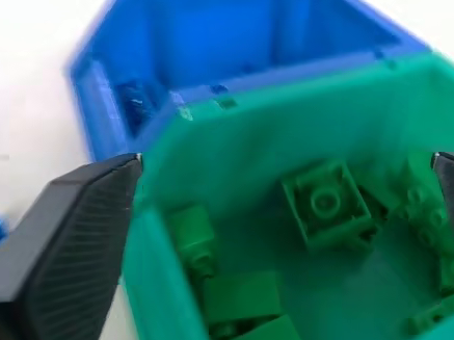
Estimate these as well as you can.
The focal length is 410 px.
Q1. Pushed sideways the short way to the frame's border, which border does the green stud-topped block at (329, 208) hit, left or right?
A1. right

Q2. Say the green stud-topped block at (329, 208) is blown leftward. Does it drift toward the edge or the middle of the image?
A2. the middle

